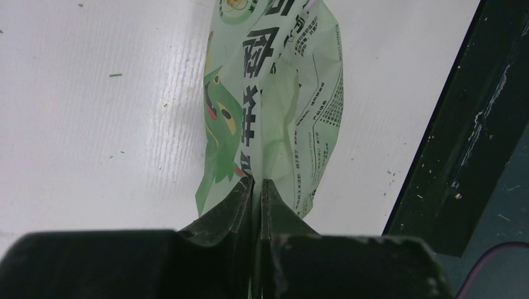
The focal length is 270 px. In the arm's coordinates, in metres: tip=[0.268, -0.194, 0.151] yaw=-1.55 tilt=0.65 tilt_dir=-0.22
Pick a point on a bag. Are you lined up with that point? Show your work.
Bag: pixel (265, 55)
Where the gripper would land if lowered straight down: (240, 133)
Error right in the image ~ 0.002 m
Error up in the image ~ 0.066 m
Image right, in the arm's axes = (cos(yaw), sin(yaw)) = (cos(-1.55), sin(-1.55)) = (0.021, -1.000)
Image up, in the arm's axes = (-sin(yaw), cos(yaw)) = (1.000, 0.021)
Move = error right * image right + error up * image up = 0.002 * (0.021, -1.000) + 0.066 * (1.000, 0.021) = (0.066, -0.001) m
New position = tip + move = (0.268, -0.194) + (0.066, -0.001) = (0.334, -0.195) m
Length of the move = sqrt(0.066**2 + (-0.001)**2) = 0.066 m
Lined up (within 0.02 m)? 0.066 >= 0.02, so no
